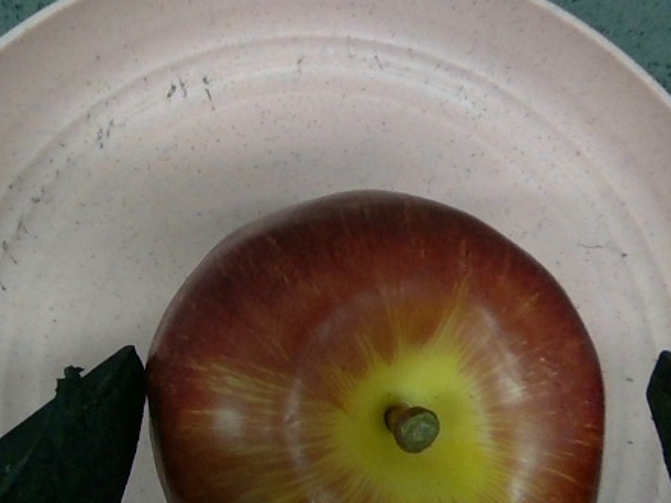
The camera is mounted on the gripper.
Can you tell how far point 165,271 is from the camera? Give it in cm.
About 15.3 cm.
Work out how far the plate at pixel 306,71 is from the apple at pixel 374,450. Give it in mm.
Close to 115 mm.
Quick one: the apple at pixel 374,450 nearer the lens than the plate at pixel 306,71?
Yep.
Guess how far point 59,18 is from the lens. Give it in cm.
About 14.4 cm.
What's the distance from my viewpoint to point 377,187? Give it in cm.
Around 16.7 cm.
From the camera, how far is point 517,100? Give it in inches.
It's about 6.7 in away.
